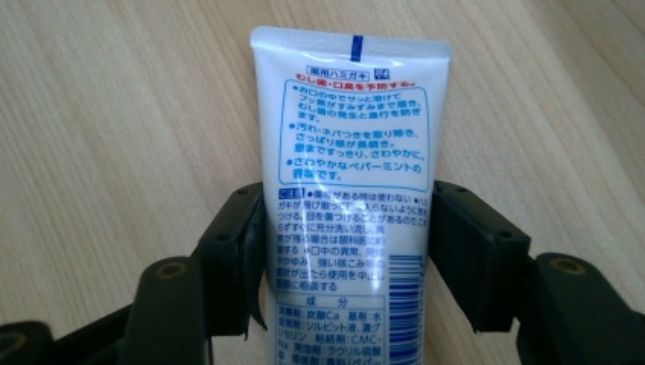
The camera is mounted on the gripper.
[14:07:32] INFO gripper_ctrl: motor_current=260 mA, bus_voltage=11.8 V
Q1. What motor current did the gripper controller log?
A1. 260 mA

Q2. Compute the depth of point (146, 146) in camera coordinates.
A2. 10.9 centimetres.

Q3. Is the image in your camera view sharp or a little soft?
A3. It is a little soft and grainy, though much of the larger print can still be read.

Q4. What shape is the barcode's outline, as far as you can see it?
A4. An upright rectangle

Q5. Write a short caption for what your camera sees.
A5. A black two-fingered gripper on either side of a white tube with blue Japanese print, over a pale wood-grain surface.

